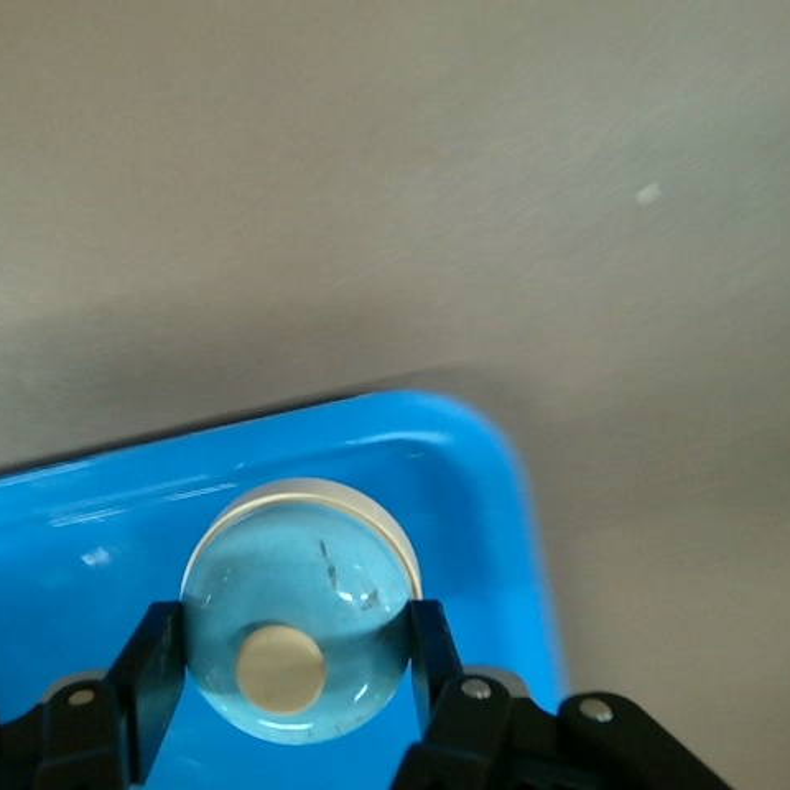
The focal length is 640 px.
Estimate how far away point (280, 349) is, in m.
0.213
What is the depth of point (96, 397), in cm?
21.7
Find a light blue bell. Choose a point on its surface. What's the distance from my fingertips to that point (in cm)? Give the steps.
Where the fingertips would meet: pixel (294, 629), depth ≈ 16.4 cm
Light blue bell: pixel (297, 619), depth ≈ 13.6 cm
Forward = object depth − fingertip depth = 13.6 − 16.4 = -2.8 cm
Right of the fingertips ≈ 0.2 cm
Down from the fingertips ≈ -1.2 cm
Total distance = √(forward² + right² + down²) = √((-2.8)² + 0.2² + (-1.2)²) = 3.1 cm
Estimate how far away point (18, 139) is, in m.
0.202
